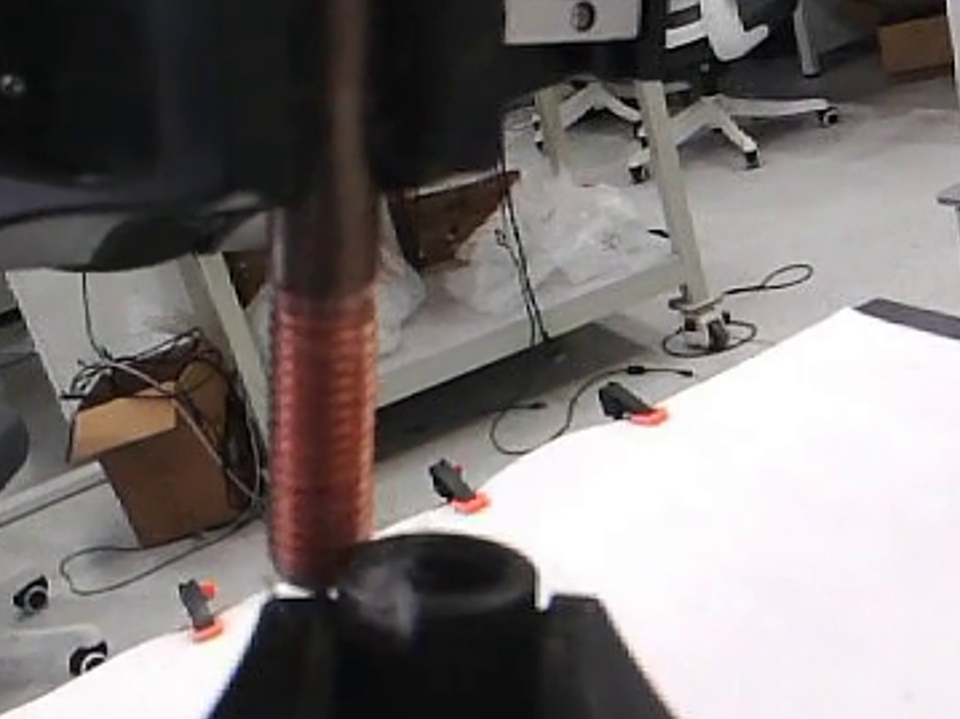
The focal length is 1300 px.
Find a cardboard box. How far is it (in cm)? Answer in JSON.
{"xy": [135, 426], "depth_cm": 258.8}
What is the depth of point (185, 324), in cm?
288.0
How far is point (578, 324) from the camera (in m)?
2.855
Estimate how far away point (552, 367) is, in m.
2.987
